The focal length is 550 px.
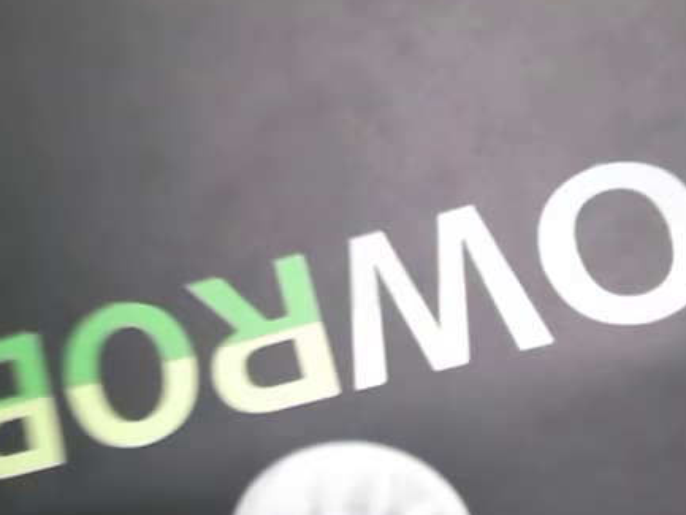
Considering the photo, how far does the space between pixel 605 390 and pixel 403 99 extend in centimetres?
9.0

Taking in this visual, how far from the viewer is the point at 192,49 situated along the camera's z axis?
0.524ft

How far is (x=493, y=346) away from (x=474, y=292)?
0.014m

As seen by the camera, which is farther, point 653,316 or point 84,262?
point 84,262

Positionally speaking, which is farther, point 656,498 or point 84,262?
point 84,262

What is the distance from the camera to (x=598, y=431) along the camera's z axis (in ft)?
0.437

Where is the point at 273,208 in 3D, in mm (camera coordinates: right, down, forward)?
(-19, -14, 152)

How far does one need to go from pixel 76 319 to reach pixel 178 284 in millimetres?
33

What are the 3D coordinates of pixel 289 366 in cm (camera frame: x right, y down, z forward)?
(-1.5, 3.0, 14.7)

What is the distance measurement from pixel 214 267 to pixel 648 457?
120 millimetres

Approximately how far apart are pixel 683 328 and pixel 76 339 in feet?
0.527

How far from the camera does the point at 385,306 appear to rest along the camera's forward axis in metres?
0.144

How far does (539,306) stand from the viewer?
13.8 cm

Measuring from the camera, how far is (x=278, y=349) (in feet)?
0.487

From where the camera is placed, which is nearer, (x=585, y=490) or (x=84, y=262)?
(x=585, y=490)

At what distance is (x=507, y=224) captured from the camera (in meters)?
0.141

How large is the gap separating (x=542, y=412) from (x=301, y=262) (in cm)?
7.3

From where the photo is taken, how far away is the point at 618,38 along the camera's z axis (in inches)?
5.55

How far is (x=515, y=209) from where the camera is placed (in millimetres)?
141

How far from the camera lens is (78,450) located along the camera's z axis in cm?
15.6

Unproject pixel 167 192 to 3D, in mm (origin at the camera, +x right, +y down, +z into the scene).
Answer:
(-50, -18, 157)
